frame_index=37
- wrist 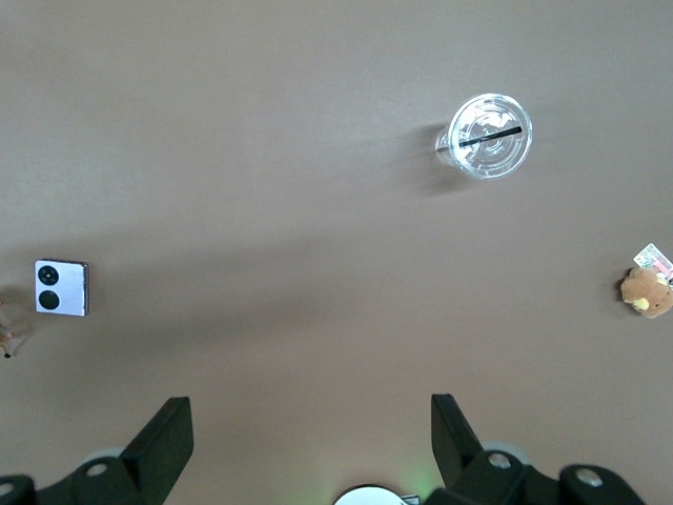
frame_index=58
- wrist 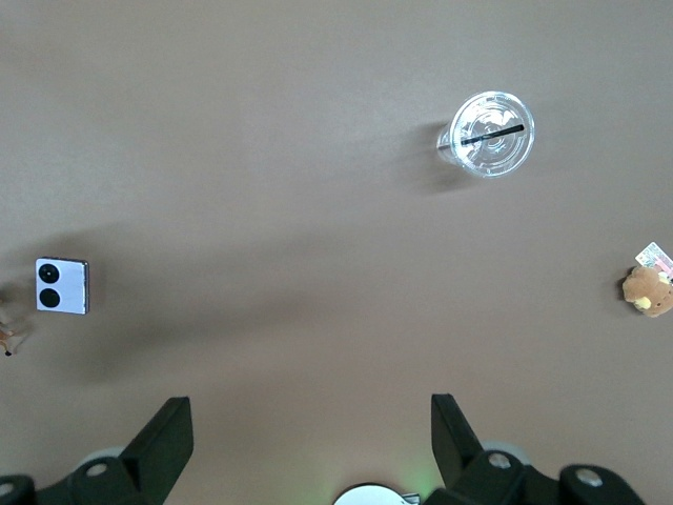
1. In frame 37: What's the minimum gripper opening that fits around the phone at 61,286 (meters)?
0.079
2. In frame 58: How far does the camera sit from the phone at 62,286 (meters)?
0.619
